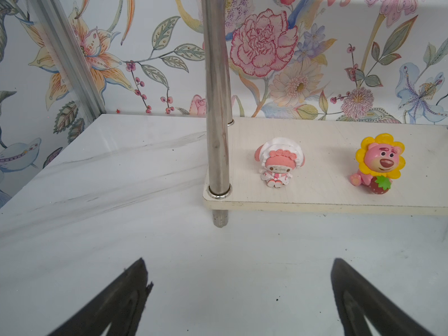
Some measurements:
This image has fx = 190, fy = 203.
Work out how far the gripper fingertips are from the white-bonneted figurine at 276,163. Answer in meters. 0.136 meters
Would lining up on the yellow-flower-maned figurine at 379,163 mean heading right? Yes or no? yes
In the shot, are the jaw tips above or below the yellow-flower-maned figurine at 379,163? below
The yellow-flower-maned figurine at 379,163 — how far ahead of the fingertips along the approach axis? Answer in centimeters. 13.7 centimeters
